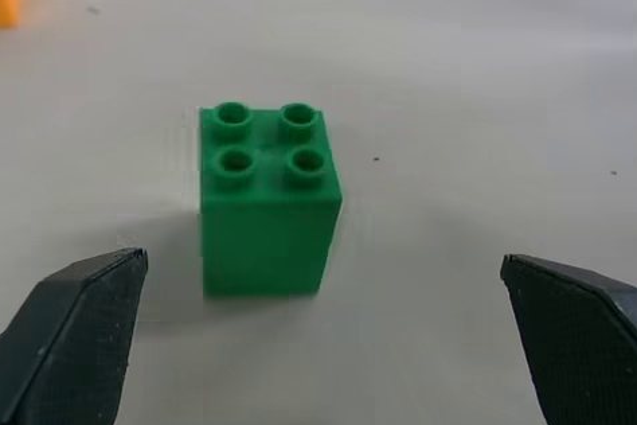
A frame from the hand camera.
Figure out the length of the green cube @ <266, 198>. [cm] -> 4.8 centimeters
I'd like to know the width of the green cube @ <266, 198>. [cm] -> 3.1 centimeters
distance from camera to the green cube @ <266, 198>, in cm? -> 11.7 centimeters
